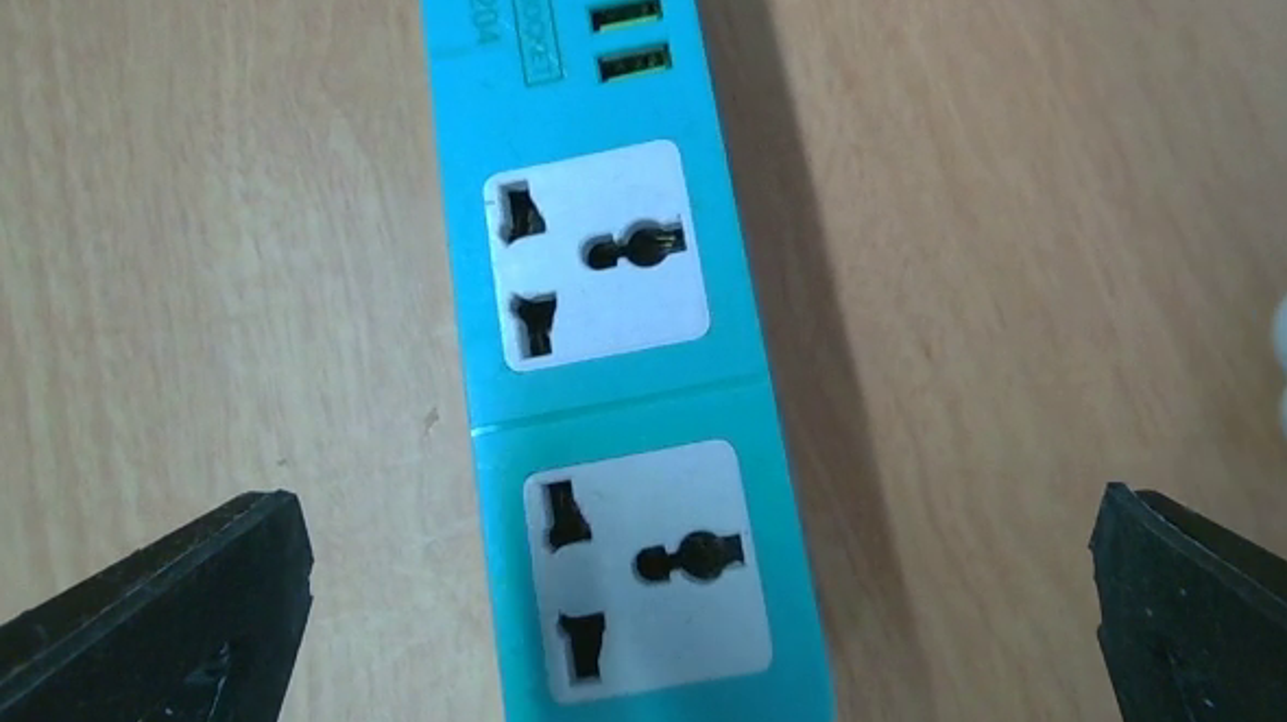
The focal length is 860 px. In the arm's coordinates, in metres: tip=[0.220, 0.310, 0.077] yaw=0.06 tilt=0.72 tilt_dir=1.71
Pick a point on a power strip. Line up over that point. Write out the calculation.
Power strip: at (657, 616)
Where the gripper would land: (714, 519)
Gap right in the picture: about -0.009 m
Gap up in the picture: about -0.013 m
Picture right, in the arm's axes = (cos(yaw), sin(yaw)) = (cos(0.06), sin(0.06)) = (0.998, 0.060)
Picture up, in the arm's axes = (-sin(yaw), cos(yaw)) = (-0.060, 0.998)
Move = gap right * picture right + gap up * picture up = -0.009 * (0.998, 0.060) + (-0.013) * (-0.060, 0.998) = (-0.008, -0.014) m
Goal = tip + move = (0.220, 0.310) + (-0.008, -0.014) = (0.212, 0.296) m
Distance to move = sqrt((-0.008)^2 + (-0.014)^2) = 0.016 m
Lined up to begin with (within 0.02 m)? 0.016 < 0.02, so yes
